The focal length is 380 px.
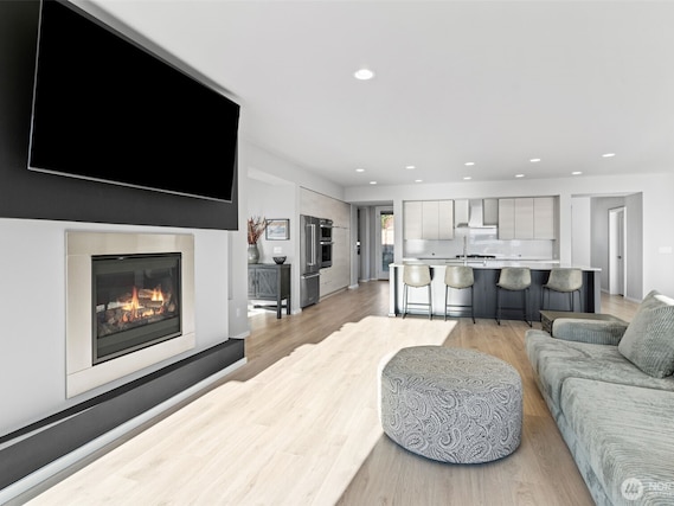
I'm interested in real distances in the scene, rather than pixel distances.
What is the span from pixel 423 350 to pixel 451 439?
0.71 metres

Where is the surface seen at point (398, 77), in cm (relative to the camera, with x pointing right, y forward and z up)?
(52, 312, 146)

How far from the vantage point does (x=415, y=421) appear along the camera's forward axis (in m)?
2.11

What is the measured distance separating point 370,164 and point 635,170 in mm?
4993

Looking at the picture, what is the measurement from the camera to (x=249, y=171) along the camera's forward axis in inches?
219

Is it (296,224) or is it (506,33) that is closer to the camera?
(506,33)

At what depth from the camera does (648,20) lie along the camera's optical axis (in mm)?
2258

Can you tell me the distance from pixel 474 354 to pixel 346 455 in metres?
1.08

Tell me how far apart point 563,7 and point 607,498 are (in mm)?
2521

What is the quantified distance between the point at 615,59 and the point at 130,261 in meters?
3.87

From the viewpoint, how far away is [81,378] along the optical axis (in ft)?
7.81

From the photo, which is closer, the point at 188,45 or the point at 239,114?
the point at 188,45

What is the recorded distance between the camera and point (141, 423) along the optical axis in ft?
8.47

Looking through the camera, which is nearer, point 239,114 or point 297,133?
point 239,114

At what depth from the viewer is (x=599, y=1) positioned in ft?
6.90

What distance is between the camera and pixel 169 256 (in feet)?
10.2

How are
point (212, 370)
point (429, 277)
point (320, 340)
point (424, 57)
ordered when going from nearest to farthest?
point (424, 57) < point (212, 370) < point (320, 340) < point (429, 277)

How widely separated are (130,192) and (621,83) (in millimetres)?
4024

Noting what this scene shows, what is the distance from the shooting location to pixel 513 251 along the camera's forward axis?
848cm

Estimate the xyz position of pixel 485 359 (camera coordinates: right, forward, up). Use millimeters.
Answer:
(976, 2446, -701)

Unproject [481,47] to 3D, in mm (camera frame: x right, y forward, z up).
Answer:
(1025, 2631, 1449)

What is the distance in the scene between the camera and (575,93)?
11.1 ft

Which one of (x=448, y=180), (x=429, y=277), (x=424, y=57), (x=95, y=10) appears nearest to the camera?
(x=95, y=10)
